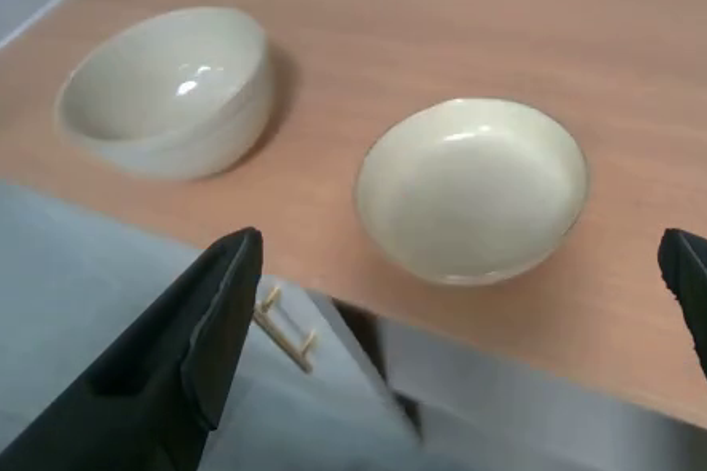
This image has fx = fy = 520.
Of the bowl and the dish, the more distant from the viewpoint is the bowl.
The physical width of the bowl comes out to 0.140 meters.
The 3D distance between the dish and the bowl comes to 0.261 meters.
